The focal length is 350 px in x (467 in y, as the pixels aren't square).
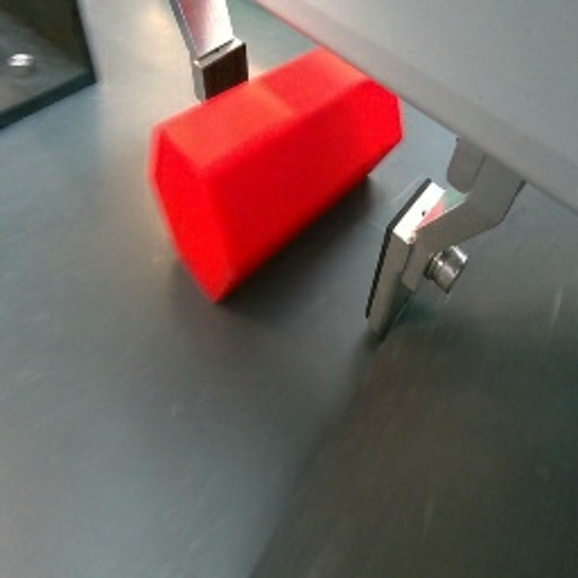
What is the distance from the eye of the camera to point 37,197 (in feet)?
0.52

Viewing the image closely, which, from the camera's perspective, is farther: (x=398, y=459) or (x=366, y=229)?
(x=366, y=229)

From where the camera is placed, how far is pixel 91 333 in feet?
0.41

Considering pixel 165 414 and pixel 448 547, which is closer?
pixel 448 547

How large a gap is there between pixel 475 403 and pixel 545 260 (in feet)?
0.14

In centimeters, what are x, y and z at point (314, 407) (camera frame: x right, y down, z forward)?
(1.1, 2.9, 11.6)

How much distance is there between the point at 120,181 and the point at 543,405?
6.77 inches

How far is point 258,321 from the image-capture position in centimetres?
13.1

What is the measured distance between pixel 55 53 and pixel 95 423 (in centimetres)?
19.5

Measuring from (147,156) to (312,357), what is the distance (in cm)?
11.8

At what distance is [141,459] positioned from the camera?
0.10 metres

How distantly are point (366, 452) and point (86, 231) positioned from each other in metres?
0.13

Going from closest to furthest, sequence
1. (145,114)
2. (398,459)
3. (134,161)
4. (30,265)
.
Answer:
(398,459), (30,265), (134,161), (145,114)

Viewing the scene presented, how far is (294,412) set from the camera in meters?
0.11

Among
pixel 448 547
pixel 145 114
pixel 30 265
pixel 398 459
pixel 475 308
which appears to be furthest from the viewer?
pixel 145 114

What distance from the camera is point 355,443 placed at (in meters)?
0.09

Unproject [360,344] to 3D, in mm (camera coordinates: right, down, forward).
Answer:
(28, 15, 129)

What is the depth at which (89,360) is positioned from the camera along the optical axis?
0.392 ft

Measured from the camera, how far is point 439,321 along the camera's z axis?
0.11 metres

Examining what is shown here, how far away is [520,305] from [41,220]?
179 millimetres

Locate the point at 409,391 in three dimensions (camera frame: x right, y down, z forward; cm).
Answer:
(3.3, 2.0, 9.2)

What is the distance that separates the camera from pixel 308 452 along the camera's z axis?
10.8 centimetres

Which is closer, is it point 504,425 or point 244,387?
point 504,425
